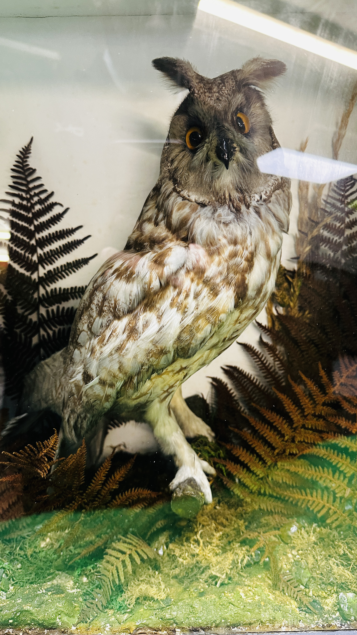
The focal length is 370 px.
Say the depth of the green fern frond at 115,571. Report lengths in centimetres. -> Approximately 45.5cm
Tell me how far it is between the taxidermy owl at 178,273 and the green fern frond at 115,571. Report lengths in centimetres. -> Approximately 36.8cm
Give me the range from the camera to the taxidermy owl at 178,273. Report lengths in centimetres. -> Approximately 44.3cm
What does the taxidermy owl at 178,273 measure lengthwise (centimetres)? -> Approximately 53.0cm
